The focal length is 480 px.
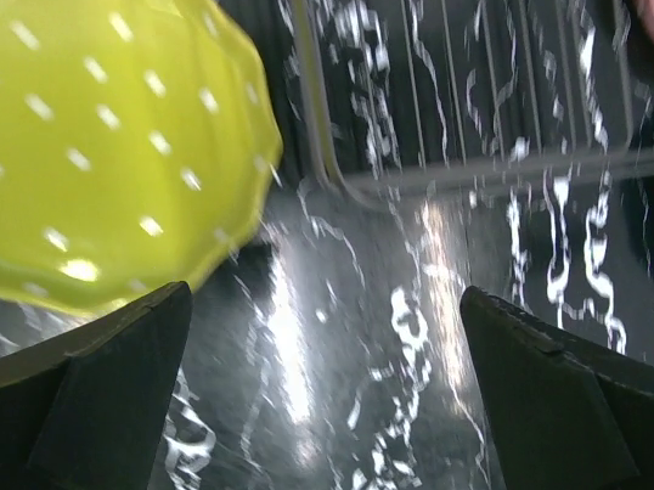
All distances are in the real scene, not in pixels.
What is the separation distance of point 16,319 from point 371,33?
0.275m

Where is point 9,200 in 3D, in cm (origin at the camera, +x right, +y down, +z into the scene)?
(-16.9, -2.4, 25.0)

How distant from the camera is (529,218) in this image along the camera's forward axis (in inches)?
13.94

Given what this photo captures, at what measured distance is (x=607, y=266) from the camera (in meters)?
0.378

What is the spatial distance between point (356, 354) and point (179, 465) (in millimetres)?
129

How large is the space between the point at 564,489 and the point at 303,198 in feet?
0.781

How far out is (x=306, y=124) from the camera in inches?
11.88

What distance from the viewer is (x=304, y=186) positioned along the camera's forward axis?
0.304 metres

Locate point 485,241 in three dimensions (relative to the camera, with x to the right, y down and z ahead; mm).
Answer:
(116, -3, 344)

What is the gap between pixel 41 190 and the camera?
254mm

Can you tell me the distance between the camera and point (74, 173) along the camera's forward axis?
0.258 metres

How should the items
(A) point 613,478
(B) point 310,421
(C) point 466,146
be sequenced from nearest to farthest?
1. (A) point 613,478
2. (B) point 310,421
3. (C) point 466,146

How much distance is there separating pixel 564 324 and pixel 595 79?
19.4 cm

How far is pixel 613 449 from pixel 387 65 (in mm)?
288

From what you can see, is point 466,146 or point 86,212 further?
point 466,146

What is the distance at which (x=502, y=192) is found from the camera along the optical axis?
0.346 meters

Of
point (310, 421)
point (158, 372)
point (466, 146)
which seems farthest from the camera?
point (466, 146)

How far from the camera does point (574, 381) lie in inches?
3.20

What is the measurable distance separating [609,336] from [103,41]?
41.8 cm

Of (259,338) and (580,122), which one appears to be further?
(580,122)

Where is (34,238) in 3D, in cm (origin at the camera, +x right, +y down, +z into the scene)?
(-15.7, -0.3, 25.4)

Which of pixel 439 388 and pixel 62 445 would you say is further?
pixel 439 388

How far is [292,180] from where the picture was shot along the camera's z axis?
0.301 meters
